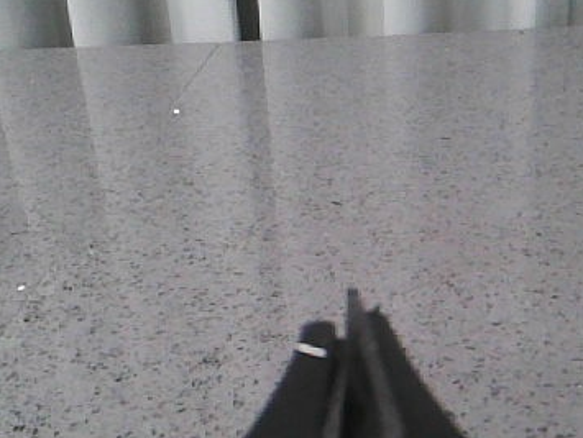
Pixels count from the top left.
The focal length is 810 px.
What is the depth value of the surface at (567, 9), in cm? The camera is 69.8 cm from the surface at (567, 9).
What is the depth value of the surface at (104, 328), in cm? The camera is 31.4 cm from the surface at (104, 328).
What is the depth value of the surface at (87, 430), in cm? The camera is 26.3 cm from the surface at (87, 430).
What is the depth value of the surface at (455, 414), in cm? The camera is 25.3 cm from the surface at (455, 414).
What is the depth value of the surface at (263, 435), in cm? The camera is 8.5 cm from the surface at (263, 435).
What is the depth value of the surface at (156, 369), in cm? The camera is 28.8 cm from the surface at (156, 369).
